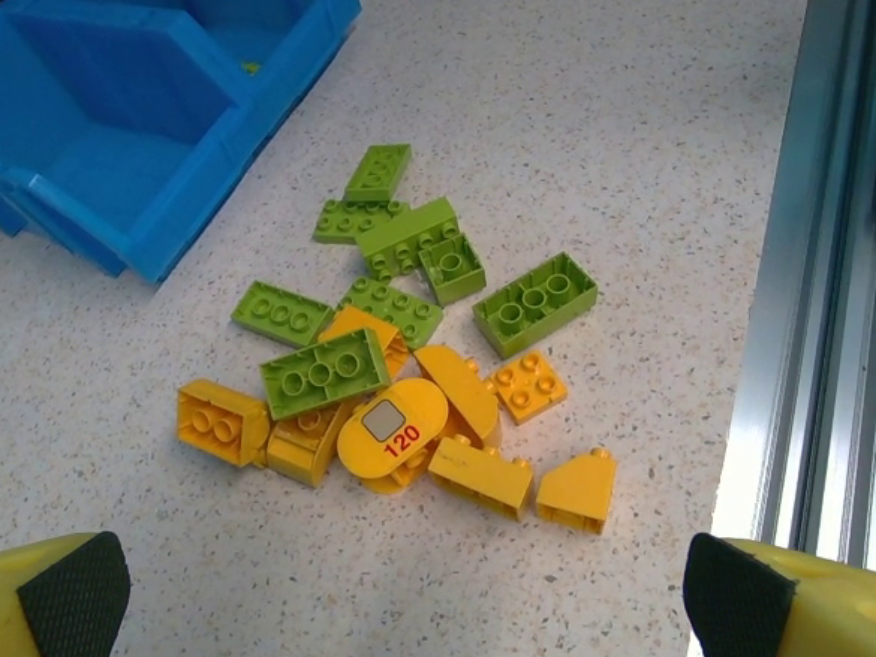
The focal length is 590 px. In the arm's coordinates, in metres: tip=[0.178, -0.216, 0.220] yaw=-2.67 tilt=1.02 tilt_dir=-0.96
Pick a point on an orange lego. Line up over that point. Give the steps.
Orange lego: pixel (527, 386)
Going straight down, the gripper lands at: (503, 649)
Gap right in the picture ~ 0.024 m
Gap up in the picture ~ 0.128 m
Picture right, in the arm's axes = (cos(yaw), sin(yaw)) = (cos(-2.67), sin(-2.67)) = (-0.891, -0.454)
Picture up, in the arm's axes = (-sin(yaw), cos(yaw)) = (0.454, -0.891)
Move = gap right * picture right + gap up * picture up = 0.024 * (-0.891, -0.454) + 0.128 * (0.454, -0.891) = (0.037, -0.125) m
Target = tip + move = (0.178, -0.216) + (0.037, -0.125) = (0.215, -0.341) m
Length of the move = sqrt(0.037**2 + (-0.125)**2) = 0.130 m
Lined up before moving (within 0.02 m)? 0.130 >= 0.02, so no
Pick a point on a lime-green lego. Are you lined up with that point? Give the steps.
Lime-green lego: pixel (544, 300)
Going straight down, the gripper lands at: (503, 649)
Gap right in the picture ~ 0.038 m
Gap up in the picture ~ 0.174 m
Picture right, in the arm's axes = (cos(yaw), sin(yaw)) = (cos(-2.67), sin(-2.67)) = (-0.891, -0.454)
Picture up, in the arm's axes = (-sin(yaw), cos(yaw)) = (0.454, -0.891)
Move = gap right * picture right + gap up * picture up = 0.038 * (-0.891, -0.454) + 0.174 * (0.454, -0.891) = (0.045, -0.172) m
Target = tip + move = (0.178, -0.216) + (0.045, -0.172) = (0.223, -0.388) m
Length of the move = sqrt(0.045**2 + (-0.172)**2) = 0.178 m
Lined up (within 0.02 m)? 0.178 >= 0.02, so no
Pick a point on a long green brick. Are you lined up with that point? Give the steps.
Long green brick: pixel (288, 316)
Going straight down, the gripper lands at: (503, 649)
Gap right in the picture ~ -0.121 m
Gap up in the picture ~ 0.191 m
Picture right, in the arm's axes = (cos(yaw), sin(yaw)) = (cos(-2.67), sin(-2.67)) = (-0.891, -0.454)
Picture up, in the arm's axes = (-sin(yaw), cos(yaw)) = (0.454, -0.891)
Move = gap right * picture right + gap up * picture up = -0.121 * (-0.891, -0.454) + 0.191 * (0.454, -0.891) = (0.195, -0.115) m
Target = tip + move = (0.178, -0.216) + (0.195, -0.115) = (0.373, -0.331) m
Length of the move = sqrt(0.195**2 + (-0.115)**2) = 0.226 m
Lined up (within 0.02 m)? 0.226 >= 0.02, so no
